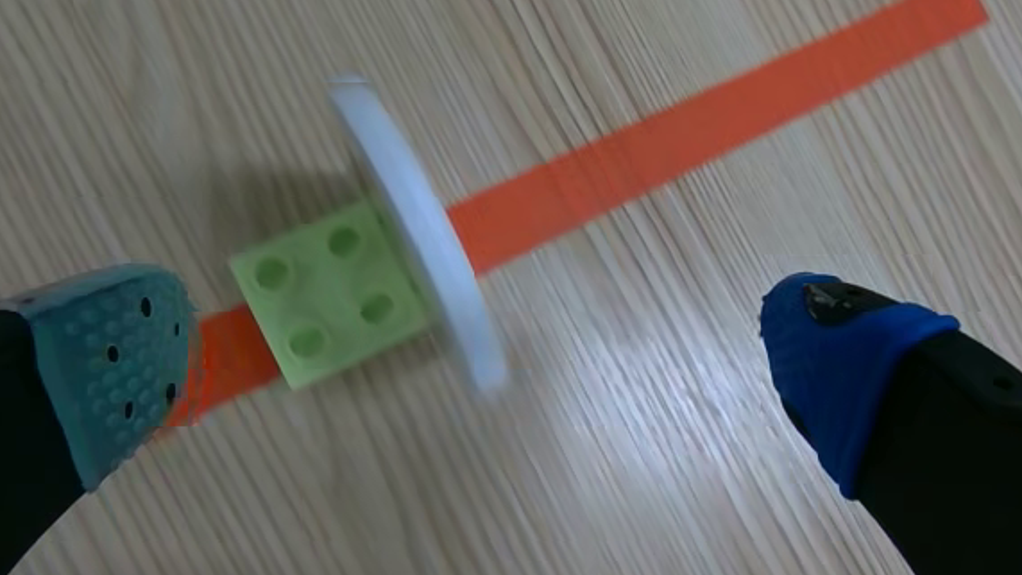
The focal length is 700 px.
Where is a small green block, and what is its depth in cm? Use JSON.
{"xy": [330, 296], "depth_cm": 15.1}
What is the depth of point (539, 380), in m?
0.183
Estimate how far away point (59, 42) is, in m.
0.167
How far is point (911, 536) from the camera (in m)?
0.085
